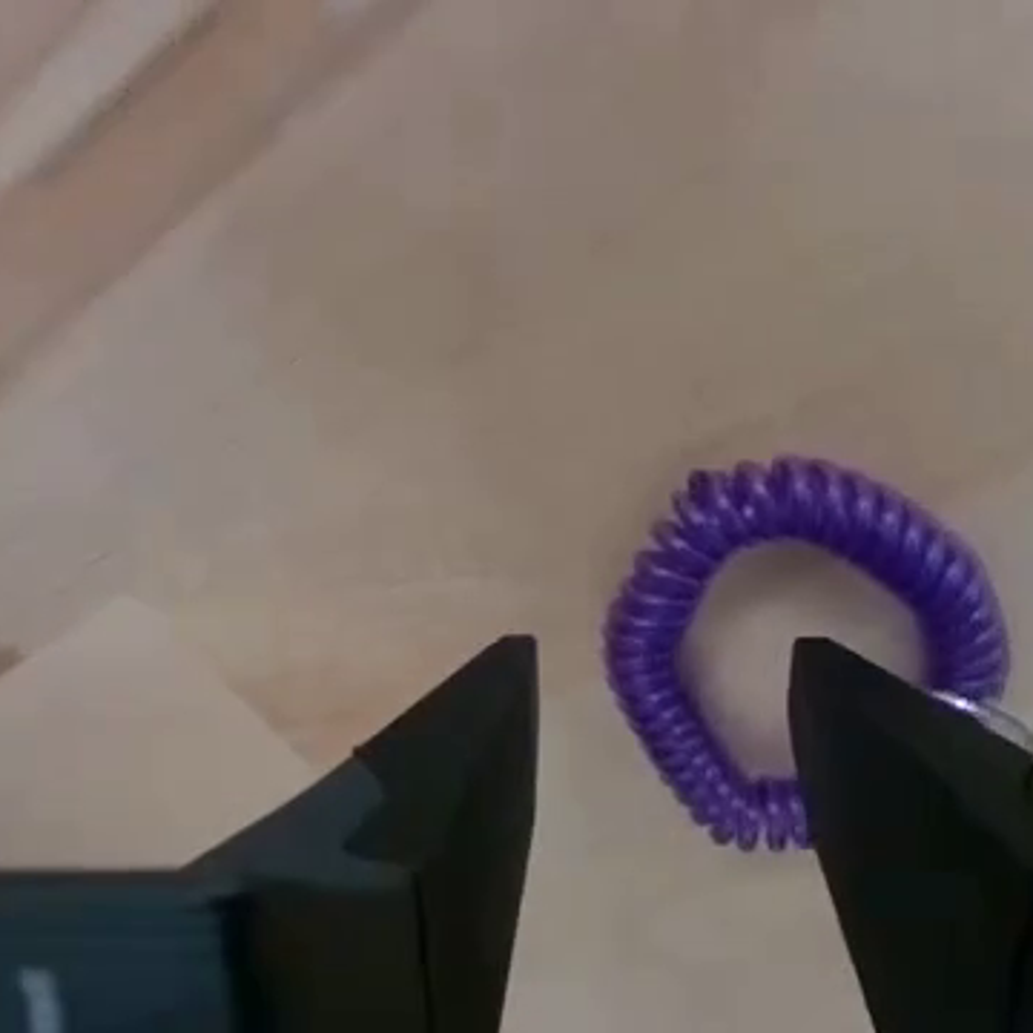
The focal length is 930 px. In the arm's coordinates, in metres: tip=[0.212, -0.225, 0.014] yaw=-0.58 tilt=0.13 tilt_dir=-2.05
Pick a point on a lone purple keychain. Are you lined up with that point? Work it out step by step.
Lone purple keychain: pixel (655, 615)
Where the gripper would land: (672, 625)
Offset right in the picture ≈ -0.002 m
Offset up in the picture ≈ 0.001 m
Picture right, in the arm's axes = (cos(yaw), sin(yaw)) = (cos(-0.58), sin(-0.58)) = (0.836, -0.548)
Picture up, in the arm's axes = (-sin(yaw), cos(yaw)) = (0.548, 0.836)
Move = offset right * picture right + offset up * picture up = -0.002 * (0.836, -0.548) + 0.001 * (0.548, 0.836) = (-0.001, 0.002) m
Goal = tip + move = (0.212, -0.225) + (-0.001, 0.002) = (0.211, -0.223) m
Length of the move = sqrt((-0.001)^2 + 0.002^2) = 0.002 m
Lined up (within 0.02 m)? 0.002 < 0.02, so yes
